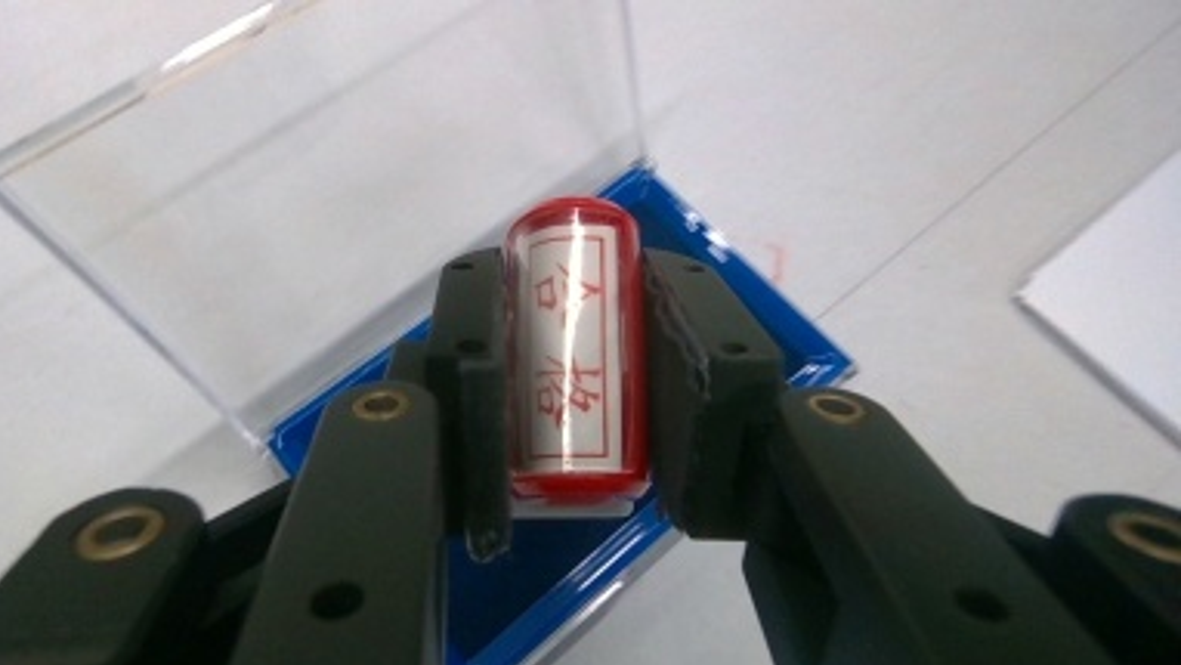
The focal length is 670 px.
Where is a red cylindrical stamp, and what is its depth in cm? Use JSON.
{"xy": [573, 261], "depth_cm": 10.5}
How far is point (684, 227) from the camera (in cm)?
19.2
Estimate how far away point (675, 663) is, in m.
0.17
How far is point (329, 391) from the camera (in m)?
0.17
